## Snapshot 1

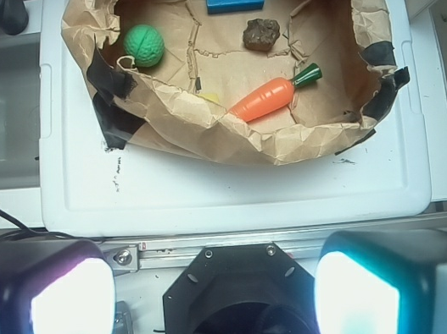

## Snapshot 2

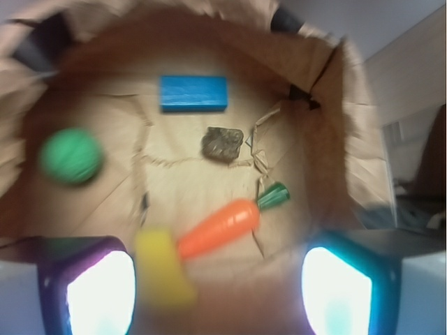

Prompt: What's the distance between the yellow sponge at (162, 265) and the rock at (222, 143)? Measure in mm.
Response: 111

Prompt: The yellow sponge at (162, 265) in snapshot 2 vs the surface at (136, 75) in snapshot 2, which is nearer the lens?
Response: yellow sponge at (162, 265) in snapshot 2

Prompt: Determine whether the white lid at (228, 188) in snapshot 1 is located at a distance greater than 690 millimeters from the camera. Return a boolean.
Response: False

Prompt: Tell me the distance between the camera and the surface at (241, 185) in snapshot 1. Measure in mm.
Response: 298

